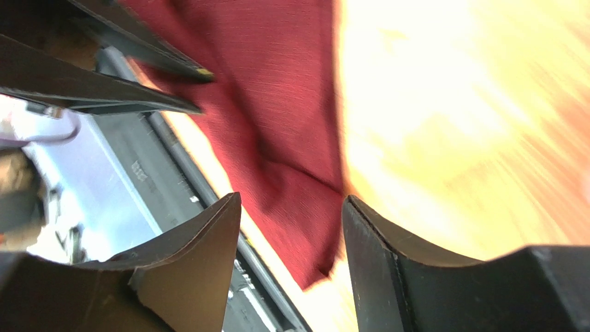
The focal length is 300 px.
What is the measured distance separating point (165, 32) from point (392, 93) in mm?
165

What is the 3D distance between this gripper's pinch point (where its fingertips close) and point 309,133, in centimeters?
5.4

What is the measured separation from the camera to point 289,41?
0.582ft

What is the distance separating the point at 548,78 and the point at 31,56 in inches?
8.30

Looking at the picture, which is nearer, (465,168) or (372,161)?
(465,168)

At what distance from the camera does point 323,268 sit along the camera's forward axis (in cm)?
20.5

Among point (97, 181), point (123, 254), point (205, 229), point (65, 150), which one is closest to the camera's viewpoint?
point (123, 254)

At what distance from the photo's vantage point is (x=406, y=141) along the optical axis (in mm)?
153

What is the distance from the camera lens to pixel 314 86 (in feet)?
0.576

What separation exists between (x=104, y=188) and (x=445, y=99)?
0.529m

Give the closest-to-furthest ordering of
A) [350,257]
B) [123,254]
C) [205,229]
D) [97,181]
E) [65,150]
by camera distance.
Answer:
[123,254]
[205,229]
[350,257]
[97,181]
[65,150]

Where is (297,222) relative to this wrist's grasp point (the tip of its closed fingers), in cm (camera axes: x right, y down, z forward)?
(0.4, 2.1, 4.4)

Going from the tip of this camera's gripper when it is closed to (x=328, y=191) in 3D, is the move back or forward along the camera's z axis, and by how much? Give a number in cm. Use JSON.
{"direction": "forward", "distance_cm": 4.0}

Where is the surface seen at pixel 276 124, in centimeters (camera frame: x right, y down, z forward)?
(-1.0, -2.7, 20.1)

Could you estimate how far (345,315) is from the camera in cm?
22.3

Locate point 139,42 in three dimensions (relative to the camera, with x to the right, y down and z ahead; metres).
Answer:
(-0.088, -0.071, 0.170)

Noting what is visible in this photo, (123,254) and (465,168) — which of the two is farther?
(465,168)

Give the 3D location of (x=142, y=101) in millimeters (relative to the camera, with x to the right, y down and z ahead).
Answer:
(-88, -38, 174)

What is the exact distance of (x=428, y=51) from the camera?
0.438 feet

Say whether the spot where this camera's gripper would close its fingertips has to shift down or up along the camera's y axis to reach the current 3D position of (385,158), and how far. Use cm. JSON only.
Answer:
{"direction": "up", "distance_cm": 2.1}

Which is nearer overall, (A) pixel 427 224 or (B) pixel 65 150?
(A) pixel 427 224

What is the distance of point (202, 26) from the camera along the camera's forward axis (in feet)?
0.717

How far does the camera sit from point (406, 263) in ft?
0.210

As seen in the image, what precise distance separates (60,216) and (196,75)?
80.7 centimetres

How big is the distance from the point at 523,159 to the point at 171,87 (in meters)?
0.214

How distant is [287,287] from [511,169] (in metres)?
0.196

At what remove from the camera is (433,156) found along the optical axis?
14.7cm
